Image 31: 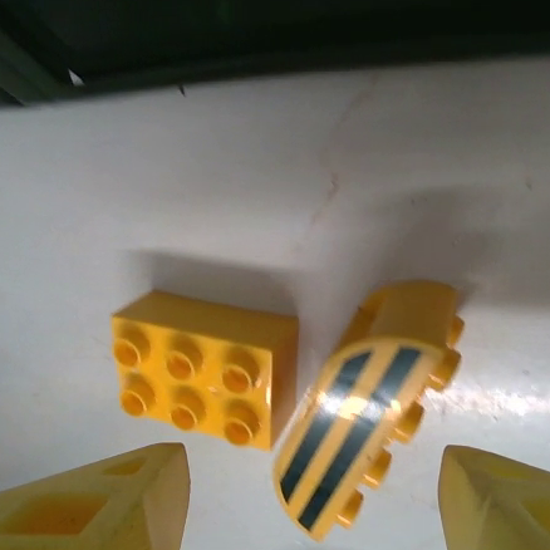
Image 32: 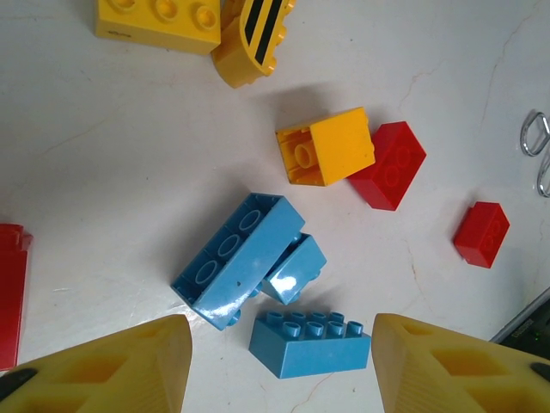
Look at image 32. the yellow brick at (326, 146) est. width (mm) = 31
